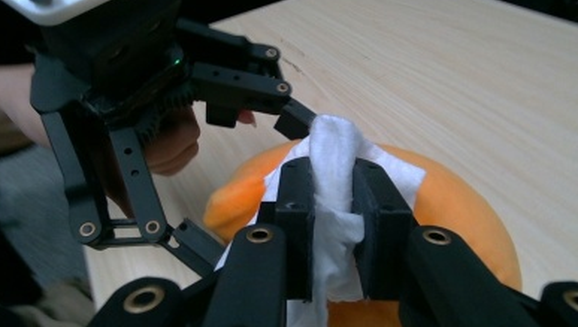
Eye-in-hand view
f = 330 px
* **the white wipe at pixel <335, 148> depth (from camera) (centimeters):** 10.9
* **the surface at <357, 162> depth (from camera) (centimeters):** 10.3
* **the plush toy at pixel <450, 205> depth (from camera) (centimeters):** 11.0
